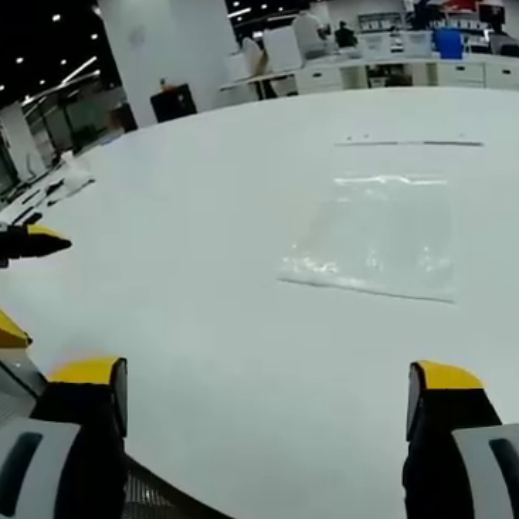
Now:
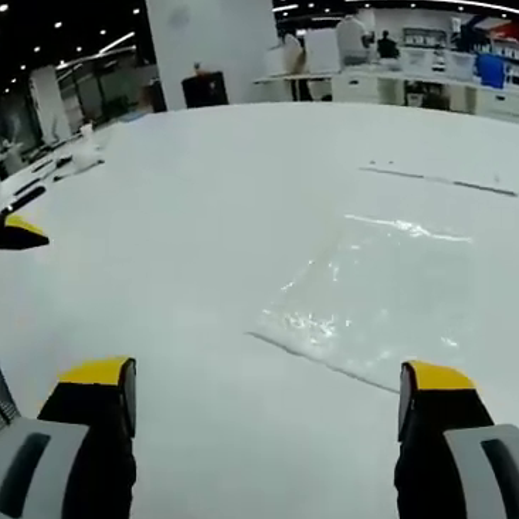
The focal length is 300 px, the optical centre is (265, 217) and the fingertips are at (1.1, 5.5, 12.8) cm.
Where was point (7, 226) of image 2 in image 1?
[31, 234]
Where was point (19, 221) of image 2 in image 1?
[41, 229]
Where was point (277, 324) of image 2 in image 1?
[295, 267]
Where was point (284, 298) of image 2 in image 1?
[295, 251]
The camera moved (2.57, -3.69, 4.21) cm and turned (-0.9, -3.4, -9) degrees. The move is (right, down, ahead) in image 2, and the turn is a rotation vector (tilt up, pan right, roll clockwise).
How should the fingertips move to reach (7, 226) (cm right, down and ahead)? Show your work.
Same point in image 1: (31, 234)
Lens distortion: too large to triangulate
Depth ≈ 19.0 cm
Right of the camera ≈ -22.5 cm
Down from the camera ≈ 0.7 cm
From the fingertips = (right, down, depth) - fingertips = (-22.5, 0.7, 19.0) - (1.1, 5.5, 12.8) = (-23.6, -4.8, 6.2) cm
Would the fingertips close on that exact spot? no
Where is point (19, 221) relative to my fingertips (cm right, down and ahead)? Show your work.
Same point in image 1: (41, 229)
Lens distortion: too large to triangulate
Depth ≈ 20.1 cm
Right of the camera ≈ -22.0 cm
Down from the camera ≈ 0.3 cm
From the fingertips = (right, down, depth) - fingertips = (-22.0, 0.3, 20.1) - (1.1, 5.5, 12.8) = (-23.1, -5.2, 7.3) cm
Would the fingertips close on that exact spot? no
